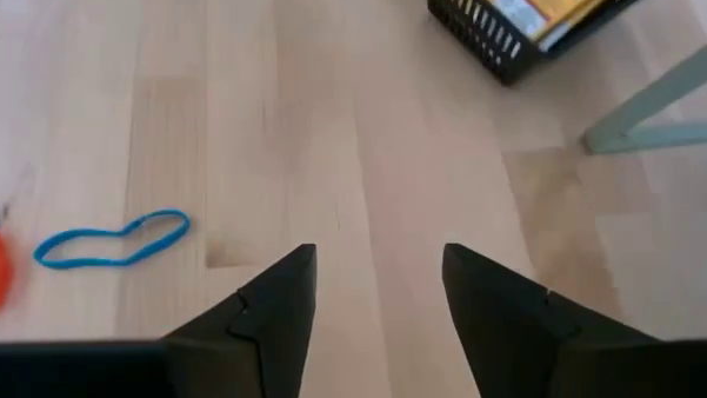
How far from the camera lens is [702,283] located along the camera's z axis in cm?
23.1

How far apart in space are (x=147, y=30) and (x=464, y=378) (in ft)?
0.98

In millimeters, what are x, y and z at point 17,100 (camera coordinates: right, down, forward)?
(-212, -62, 236)

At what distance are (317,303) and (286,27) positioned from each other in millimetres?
190

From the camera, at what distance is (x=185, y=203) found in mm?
223

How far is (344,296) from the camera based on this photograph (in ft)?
0.70

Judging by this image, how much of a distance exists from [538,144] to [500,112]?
1.28 inches

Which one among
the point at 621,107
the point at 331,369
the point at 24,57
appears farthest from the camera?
the point at 24,57

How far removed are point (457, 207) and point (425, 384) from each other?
3.99 inches

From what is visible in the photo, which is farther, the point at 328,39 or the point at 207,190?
the point at 328,39

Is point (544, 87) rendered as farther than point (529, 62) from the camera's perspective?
Yes

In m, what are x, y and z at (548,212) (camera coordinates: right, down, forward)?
(0.122, 0.008, 0.239)

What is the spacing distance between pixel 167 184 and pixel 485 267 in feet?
0.65

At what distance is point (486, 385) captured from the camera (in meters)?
0.08

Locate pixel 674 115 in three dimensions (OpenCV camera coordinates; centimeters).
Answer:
(22.7, -5.8, 27.0)

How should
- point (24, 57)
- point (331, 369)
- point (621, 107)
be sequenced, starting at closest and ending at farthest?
point (331, 369) < point (621, 107) < point (24, 57)

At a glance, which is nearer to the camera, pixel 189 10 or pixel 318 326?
pixel 318 326

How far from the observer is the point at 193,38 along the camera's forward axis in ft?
0.86

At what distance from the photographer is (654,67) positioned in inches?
11.13

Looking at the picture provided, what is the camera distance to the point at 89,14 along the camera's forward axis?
0.856 feet

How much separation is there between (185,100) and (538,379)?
247mm

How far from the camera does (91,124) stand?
23.5 cm

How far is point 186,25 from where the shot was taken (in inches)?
10.40
